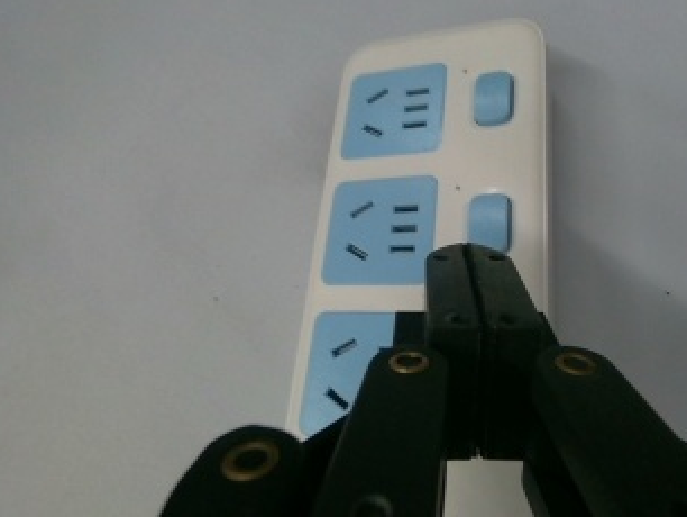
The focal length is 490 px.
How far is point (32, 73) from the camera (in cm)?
29.9
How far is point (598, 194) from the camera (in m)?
0.159
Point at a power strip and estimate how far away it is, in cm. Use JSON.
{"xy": [436, 171], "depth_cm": 14.7}
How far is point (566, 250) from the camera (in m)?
0.156
